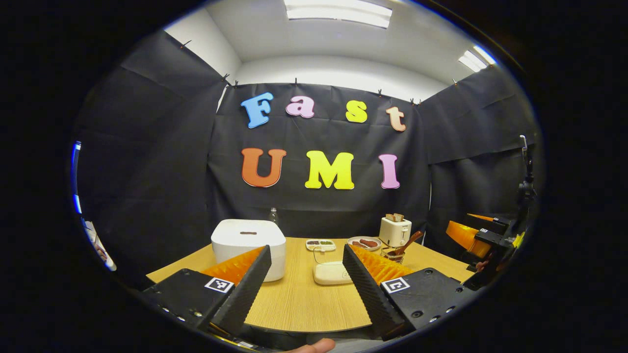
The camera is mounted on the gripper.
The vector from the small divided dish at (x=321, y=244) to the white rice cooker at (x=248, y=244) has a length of 51.3 cm.
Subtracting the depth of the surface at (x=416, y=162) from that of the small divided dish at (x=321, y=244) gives -35.1 cm.
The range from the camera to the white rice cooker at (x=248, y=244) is 36.4 cm.
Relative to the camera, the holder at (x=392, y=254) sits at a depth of 47.3 cm.
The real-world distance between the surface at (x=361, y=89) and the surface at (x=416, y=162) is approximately 93.0 cm.
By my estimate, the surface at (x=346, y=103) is 115.0 cm from the camera.
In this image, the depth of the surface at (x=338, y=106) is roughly 114.1 cm.
